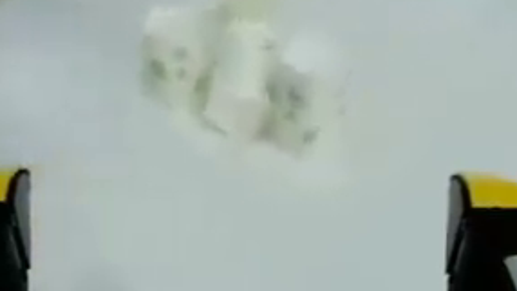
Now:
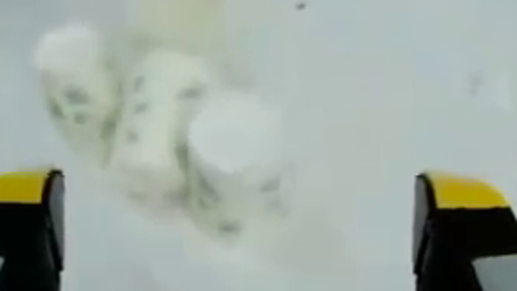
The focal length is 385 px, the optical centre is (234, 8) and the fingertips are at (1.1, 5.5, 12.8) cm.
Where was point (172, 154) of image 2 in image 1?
[262, 92]
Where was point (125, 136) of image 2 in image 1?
[222, 82]
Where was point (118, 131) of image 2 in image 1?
[213, 81]
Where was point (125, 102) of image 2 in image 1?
[218, 58]
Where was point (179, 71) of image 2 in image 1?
[257, 33]
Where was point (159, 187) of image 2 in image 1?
[249, 120]
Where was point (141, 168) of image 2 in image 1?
[238, 105]
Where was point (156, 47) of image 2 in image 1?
[235, 19]
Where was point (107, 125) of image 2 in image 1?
[200, 81]
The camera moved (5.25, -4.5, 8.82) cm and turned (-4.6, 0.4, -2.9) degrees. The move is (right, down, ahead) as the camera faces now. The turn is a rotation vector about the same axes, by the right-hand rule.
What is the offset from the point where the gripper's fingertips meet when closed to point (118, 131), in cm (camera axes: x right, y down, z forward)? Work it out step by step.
In image 1: (213, 81)
Lens distortion: too large to triangulate
Depth: about 22.3 cm
Right of the camera: about -7.3 cm
Down from the camera: about 7.6 cm
Offset = (right, down, depth) - fingertips = (-7.3, 7.6, 22.3) - (1.1, 5.5, 12.8) = (-8.4, 2.1, 9.5) cm
Between the fingers? no
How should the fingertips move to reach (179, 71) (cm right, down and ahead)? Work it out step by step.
In image 1: (257, 33)
Lens distortion: small
Without the rotation = (257, 33) rotated by (4.6, -0.4, 2.9) degrees = (254, 3)
Disparity in x = 254 - 179 = 75 px
Pixels from centre = 254 - 234 = 20 px
Depth = (focal length * move right - pixels from centre * move ahead) / disparity = (385 * 5.25 - 20 * 8.82) / 75 = (2021.25 - 176.4) / 75 = 1844.85 / 75 = 24.6 cm
Right of the camera = (x - centre x) * depth / focal length = (179 - 234) * 24.6 / 385 = -3.5 cm
Down from the camera = (y - centre y) * depth / focal length = (71 - 8) * 24.6 / 385 = 4.0 cm
Offset = (right, down, depth) - fingertips = (-3.5, 4.0, 24.6) - (1.1, 5.5, 12.8) = (-4.6, -1.5, 11.8) cm
Between the fingers? no
